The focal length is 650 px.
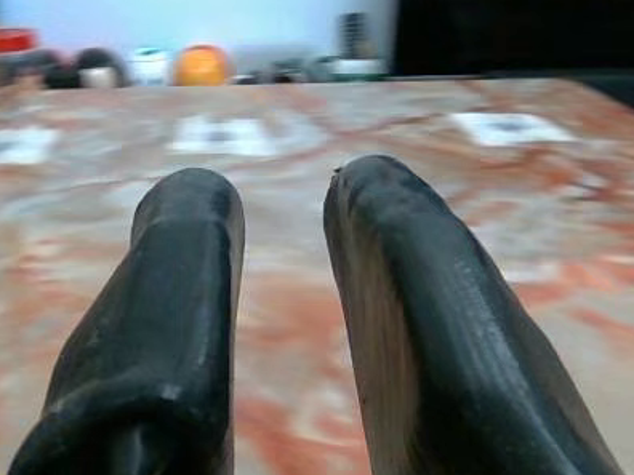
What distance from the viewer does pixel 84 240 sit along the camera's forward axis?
0.460 metres

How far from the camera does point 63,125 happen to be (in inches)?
30.26

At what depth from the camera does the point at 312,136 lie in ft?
2.297

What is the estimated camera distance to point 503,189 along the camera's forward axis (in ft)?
1.818

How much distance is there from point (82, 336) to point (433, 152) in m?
0.601

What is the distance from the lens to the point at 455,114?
0.785 m

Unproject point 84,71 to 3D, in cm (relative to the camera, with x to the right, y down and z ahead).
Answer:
(-41.1, -29.2, 113.0)

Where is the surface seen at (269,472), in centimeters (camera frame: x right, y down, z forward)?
(-2.0, 9.8, 26.2)

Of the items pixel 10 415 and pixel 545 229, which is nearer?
pixel 10 415

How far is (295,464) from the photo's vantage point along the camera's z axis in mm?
266

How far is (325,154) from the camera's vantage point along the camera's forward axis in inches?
25.54

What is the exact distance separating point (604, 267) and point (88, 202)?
0.392 m

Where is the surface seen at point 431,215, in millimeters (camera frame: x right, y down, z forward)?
(14, -3, 79)

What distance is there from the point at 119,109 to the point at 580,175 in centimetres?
55.7

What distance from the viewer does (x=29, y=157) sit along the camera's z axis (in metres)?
0.643

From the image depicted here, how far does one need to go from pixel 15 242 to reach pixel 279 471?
0.984 feet

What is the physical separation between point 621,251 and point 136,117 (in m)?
0.573

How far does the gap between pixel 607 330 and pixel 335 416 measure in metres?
0.170

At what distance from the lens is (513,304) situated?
75 millimetres
